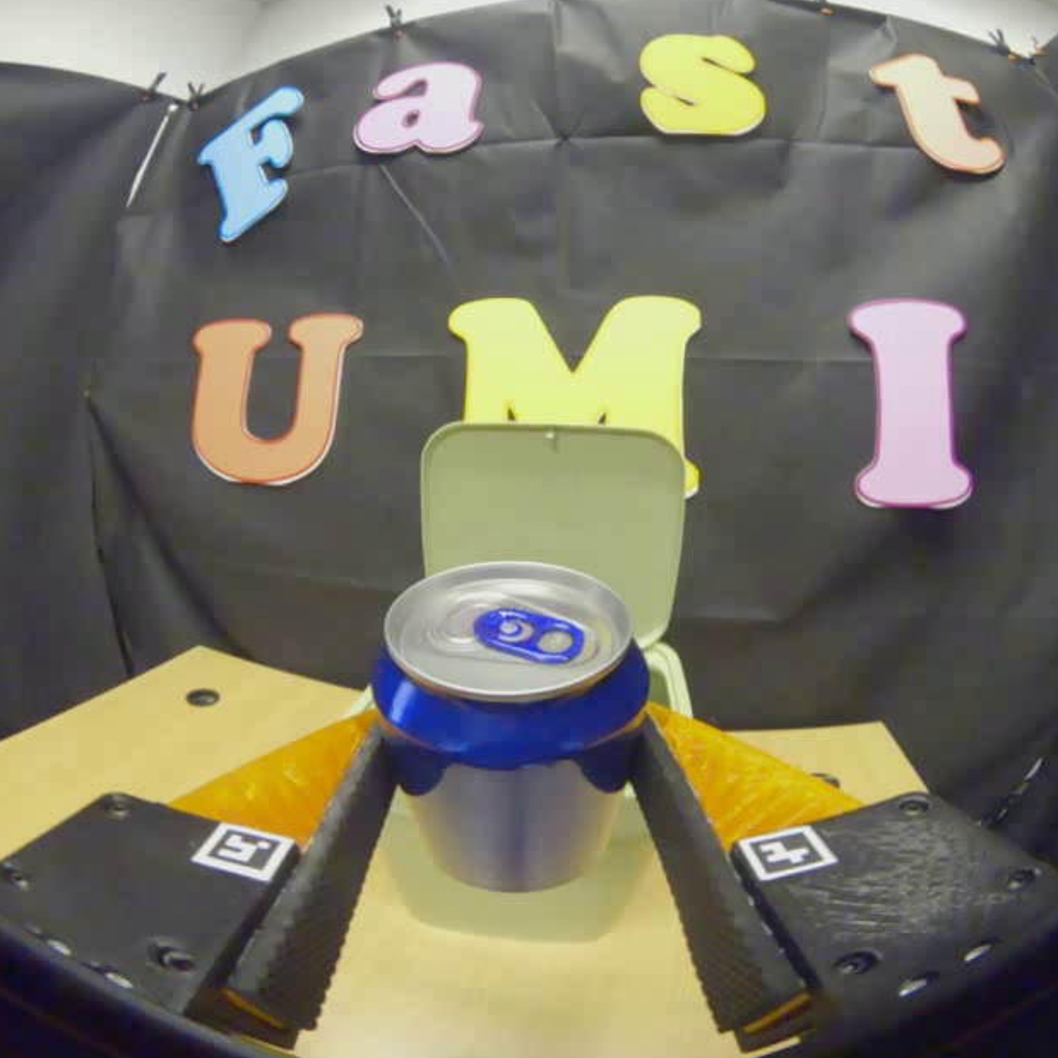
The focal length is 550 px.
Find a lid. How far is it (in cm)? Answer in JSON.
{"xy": [557, 493], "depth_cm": 39.2}
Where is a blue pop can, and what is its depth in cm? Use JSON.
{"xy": [511, 682], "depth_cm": 9.9}
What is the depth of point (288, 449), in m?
0.794
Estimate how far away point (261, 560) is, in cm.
80.5
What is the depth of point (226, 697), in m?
0.699
